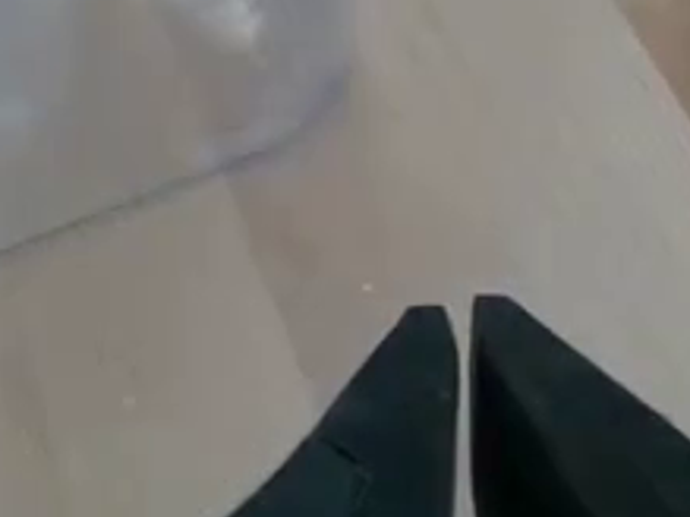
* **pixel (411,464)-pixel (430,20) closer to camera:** pixel (411,464)
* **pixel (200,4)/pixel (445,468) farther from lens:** pixel (200,4)
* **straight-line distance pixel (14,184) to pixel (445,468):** 6 in
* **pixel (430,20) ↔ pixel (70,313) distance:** 4 in
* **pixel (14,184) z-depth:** 8 in
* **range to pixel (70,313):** 8 in
